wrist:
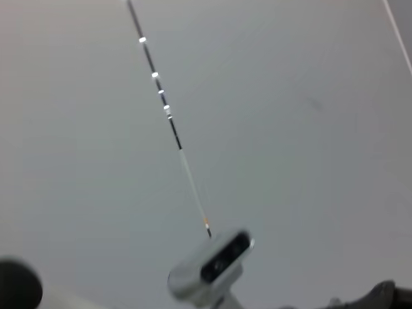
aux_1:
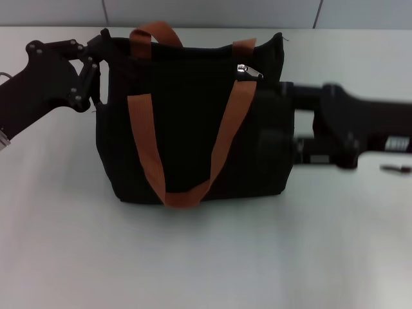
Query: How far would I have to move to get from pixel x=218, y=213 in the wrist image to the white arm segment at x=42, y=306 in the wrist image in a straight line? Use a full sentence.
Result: In the real scene, pixel x=218, y=213 in the wrist image and the white arm segment at x=42, y=306 in the wrist image are separated by 41 cm, point to point.
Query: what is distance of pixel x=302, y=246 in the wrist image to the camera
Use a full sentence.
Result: Looking through the camera, pixel x=302, y=246 in the wrist image is about 80 cm away.
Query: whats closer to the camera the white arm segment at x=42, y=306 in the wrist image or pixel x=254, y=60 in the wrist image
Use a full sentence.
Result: Measured from the camera, the closer of the white arm segment at x=42, y=306 in the wrist image and pixel x=254, y=60 in the wrist image is the white arm segment at x=42, y=306 in the wrist image.
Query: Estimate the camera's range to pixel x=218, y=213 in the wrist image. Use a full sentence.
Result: The range from the camera to pixel x=218, y=213 in the wrist image is 79 cm.
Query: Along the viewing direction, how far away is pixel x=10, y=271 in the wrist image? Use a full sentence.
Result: The z-distance from the camera to pixel x=10, y=271 in the wrist image is 40 cm.
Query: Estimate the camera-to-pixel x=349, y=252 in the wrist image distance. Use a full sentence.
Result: Relative to the camera, pixel x=349, y=252 in the wrist image sits at a depth of 80 cm.
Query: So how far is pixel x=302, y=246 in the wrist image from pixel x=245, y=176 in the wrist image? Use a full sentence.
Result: In the real scene, pixel x=302, y=246 in the wrist image and pixel x=245, y=176 in the wrist image are separated by 14 cm, point to point.
